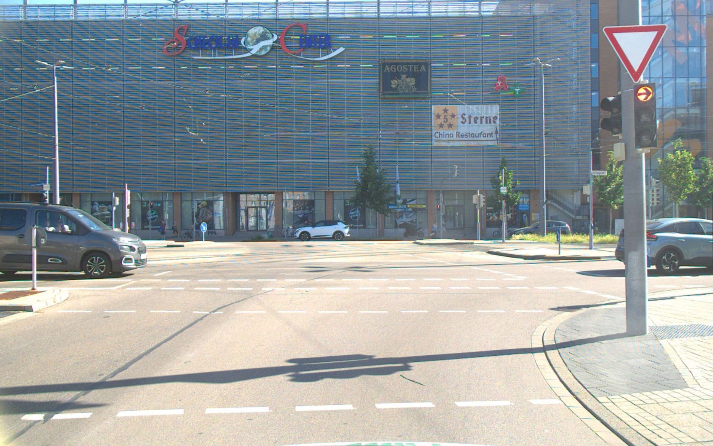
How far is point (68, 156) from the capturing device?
6308 centimetres

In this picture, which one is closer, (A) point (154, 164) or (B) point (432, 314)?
(B) point (432, 314)

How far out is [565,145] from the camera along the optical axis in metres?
62.3

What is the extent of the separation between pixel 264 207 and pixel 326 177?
8.00 meters

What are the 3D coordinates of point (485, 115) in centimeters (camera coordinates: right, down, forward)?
(1277, -1030, 6232)

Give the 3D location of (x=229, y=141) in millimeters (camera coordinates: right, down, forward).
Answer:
(-13958, -7805, 63114)

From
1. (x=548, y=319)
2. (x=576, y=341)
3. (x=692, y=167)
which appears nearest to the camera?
(x=576, y=341)

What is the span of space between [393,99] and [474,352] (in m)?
57.0

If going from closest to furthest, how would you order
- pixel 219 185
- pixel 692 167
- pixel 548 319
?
pixel 548 319
pixel 692 167
pixel 219 185

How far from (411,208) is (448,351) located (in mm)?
56149

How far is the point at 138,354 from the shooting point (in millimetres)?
6750

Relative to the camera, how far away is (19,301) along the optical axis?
9.85 meters

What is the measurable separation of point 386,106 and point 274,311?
54180mm

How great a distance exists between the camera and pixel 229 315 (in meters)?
9.70

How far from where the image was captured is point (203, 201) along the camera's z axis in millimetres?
63412

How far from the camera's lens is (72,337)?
25.1 ft

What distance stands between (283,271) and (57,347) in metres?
9.71

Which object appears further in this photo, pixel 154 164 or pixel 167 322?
pixel 154 164

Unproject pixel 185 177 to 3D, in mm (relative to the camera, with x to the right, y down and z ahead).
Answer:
(-18478, -4220, 62805)

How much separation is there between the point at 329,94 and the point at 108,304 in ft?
178

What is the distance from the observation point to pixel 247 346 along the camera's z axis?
7328mm

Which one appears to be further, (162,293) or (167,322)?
(162,293)

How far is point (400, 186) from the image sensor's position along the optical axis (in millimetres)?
62534
